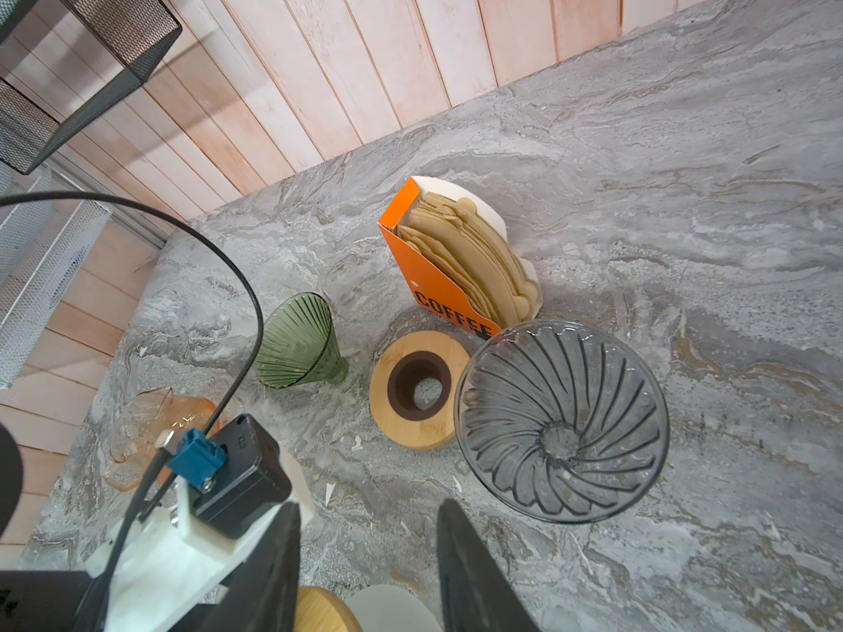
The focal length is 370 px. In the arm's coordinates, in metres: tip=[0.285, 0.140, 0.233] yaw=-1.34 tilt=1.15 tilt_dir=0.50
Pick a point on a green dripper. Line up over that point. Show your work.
Green dripper: pixel (300, 348)
Spot straight below the gripper: (528, 558)
Offset right in the picture ~ -0.182 m
Offset up in the picture ~ 0.183 m
Picture right, in the arm's axes = (cos(yaw), sin(yaw)) = (cos(-1.34), sin(-1.34)) = (0.229, -0.973)
Picture up, in the arm's axes = (-sin(yaw), cos(yaw)) = (0.973, 0.229)
Move = offset right * picture right + offset up * picture up = -0.182 * (0.229, -0.973) + 0.183 * (0.973, 0.229) = (0.136, 0.219) m
Target = tip + move = (0.285, 0.140) + (0.136, 0.219) = (0.421, 0.359) m
Distance to move = sqrt(0.136**2 + 0.219**2) = 0.258 m
Lined up to begin with (within 0.02 m)? 0.258 >= 0.02, so no
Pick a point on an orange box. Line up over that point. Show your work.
Orange box: pixel (435, 280)
Spot straight below the gripper: (528, 558)
Offset right in the picture ~ -0.014 m
Offset up in the picture ~ 0.179 m
Picture right, in the arm's axes = (cos(yaw), sin(yaw)) = (cos(-1.34), sin(-1.34)) = (0.229, -0.973)
Picture up, in the arm's axes = (-sin(yaw), cos(yaw)) = (0.973, 0.229)
Move = offset right * picture right + offset up * picture up = -0.014 * (0.229, -0.973) + 0.179 * (0.973, 0.229) = (0.171, 0.055) m
Target = tip + move = (0.285, 0.140) + (0.171, 0.055) = (0.456, 0.195) m
Distance to move = sqrt(0.171**2 + 0.055**2) = 0.180 m
Lined up to begin with (within 0.02 m)? 0.180 >= 0.02, so no
